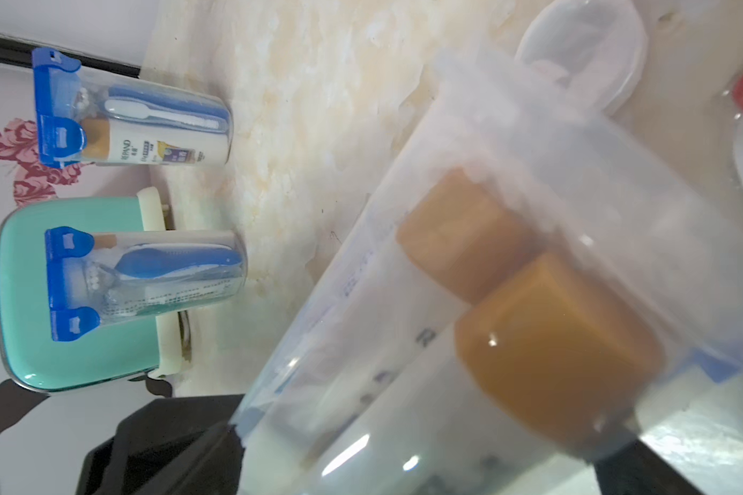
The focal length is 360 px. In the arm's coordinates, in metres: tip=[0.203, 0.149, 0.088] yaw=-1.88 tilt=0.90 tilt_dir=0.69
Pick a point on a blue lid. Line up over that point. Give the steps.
Blue lid: pixel (54, 68)
Going straight down, the gripper lands at: (559, 362)
Gap right in the image ≈ -0.345 m
Gap up in the image ≈ 0.167 m
Image right, in the arm's axes = (cos(yaw), sin(yaw)) = (cos(-1.88), sin(-1.88)) = (-0.304, -0.953)
Image up, in the arm's axes = (-sin(yaw), cos(yaw)) = (0.953, -0.304)
Move = gap right × image right + gap up × image up = -0.345 × (-0.304, -0.953) + 0.167 × (0.953, -0.304) = (0.264, 0.278) m
New position = tip + move = (0.203, 0.149) + (0.264, 0.278) = (0.467, 0.427) m
Length of the move = √(0.264² + 0.278²) = 0.383 m
Lined up before moving (within 0.02 m)? 0.383 ≥ 0.02, so no
